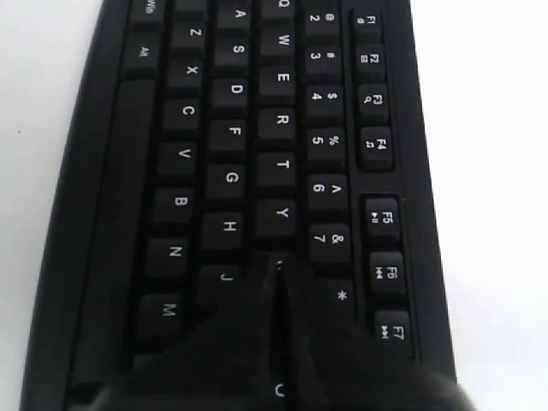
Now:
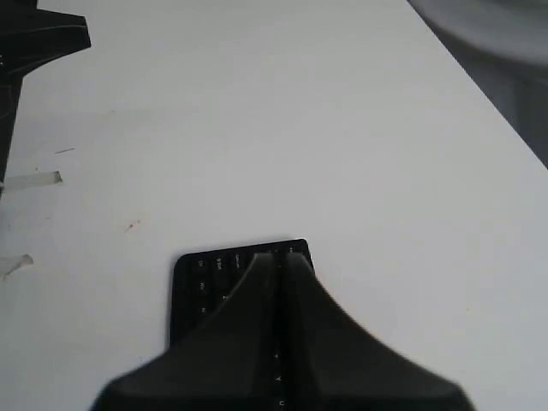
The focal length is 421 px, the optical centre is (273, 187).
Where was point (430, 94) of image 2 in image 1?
out of view
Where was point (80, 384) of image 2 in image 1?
out of view
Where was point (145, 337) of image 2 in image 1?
[36, 100]
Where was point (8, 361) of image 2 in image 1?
out of view
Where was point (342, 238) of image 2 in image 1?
out of view
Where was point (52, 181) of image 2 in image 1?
out of view
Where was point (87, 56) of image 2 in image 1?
out of view
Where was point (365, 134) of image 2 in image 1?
out of view
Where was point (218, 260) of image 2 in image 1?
out of view
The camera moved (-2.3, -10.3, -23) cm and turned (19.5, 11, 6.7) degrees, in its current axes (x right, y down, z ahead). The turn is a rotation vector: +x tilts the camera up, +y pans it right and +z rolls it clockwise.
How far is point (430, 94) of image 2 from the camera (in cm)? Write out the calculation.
Match in image 1: out of view, so can't triangulate
Depth by eye ≈ 66.4 cm
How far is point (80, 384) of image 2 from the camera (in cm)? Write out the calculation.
Match in image 1: out of view, so can't triangulate
Depth by eye ≈ 37.2 cm
